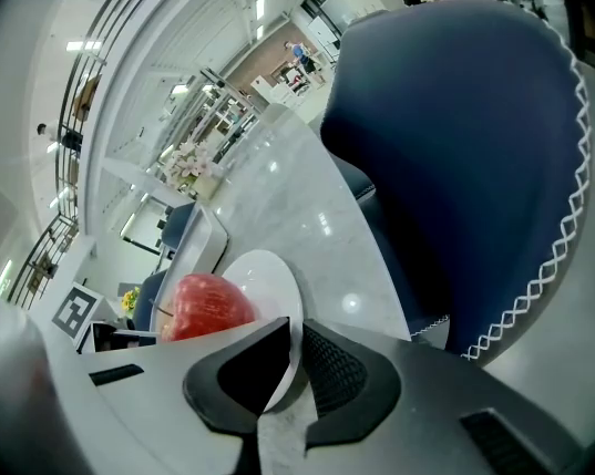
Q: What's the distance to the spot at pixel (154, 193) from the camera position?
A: 240.1 centimetres
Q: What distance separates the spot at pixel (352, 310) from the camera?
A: 9.9 centimetres
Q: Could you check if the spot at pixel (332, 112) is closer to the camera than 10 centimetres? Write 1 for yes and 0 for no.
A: 0
